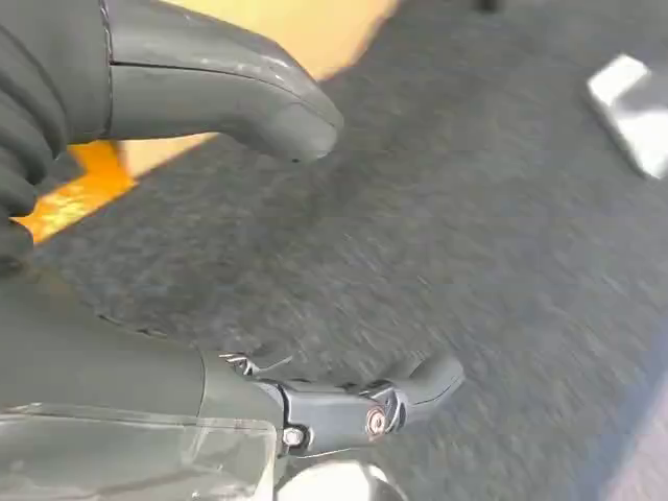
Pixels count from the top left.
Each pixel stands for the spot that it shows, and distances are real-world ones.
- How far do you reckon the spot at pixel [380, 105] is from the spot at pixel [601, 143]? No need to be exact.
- About 0.7 m
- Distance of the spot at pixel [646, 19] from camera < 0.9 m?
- No
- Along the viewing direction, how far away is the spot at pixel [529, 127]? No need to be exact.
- About 1.2 m
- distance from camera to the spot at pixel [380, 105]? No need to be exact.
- About 1.0 m
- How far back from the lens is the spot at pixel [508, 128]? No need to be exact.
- About 1.2 m
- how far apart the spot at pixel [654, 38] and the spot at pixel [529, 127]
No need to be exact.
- About 0.8 m
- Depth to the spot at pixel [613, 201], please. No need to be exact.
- About 1.3 m
